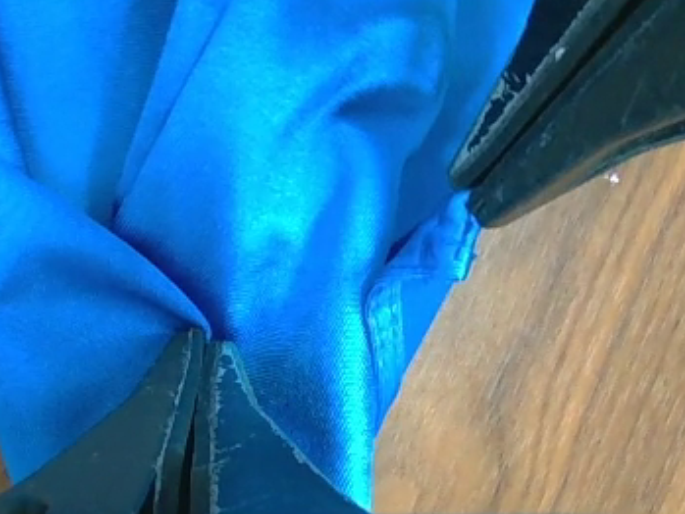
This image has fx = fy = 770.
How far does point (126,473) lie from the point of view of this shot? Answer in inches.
3.2 in.
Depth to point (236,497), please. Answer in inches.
3.0 in.
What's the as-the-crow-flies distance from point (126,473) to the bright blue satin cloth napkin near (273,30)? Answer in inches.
3.8 in.
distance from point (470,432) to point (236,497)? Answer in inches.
4.5 in.
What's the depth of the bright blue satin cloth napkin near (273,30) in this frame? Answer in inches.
5.9 in.
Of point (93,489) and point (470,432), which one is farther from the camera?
Point (470,432).
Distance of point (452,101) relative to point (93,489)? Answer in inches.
4.6 in.
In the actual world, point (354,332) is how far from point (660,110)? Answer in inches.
2.9 in.
